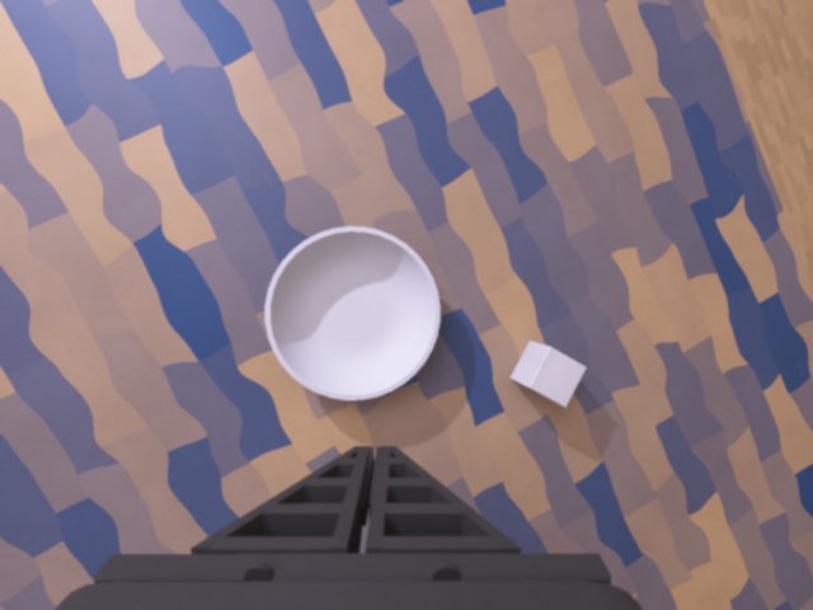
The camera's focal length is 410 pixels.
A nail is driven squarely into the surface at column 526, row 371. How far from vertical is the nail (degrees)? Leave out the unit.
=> 90
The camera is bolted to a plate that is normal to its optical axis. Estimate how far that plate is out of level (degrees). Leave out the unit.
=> 9
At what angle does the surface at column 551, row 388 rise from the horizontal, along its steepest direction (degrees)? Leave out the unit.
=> 0
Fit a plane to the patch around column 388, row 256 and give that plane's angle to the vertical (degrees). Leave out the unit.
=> 44
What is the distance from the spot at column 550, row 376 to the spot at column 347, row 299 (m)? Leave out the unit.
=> 0.14
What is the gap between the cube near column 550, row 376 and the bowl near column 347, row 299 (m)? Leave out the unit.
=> 0.07
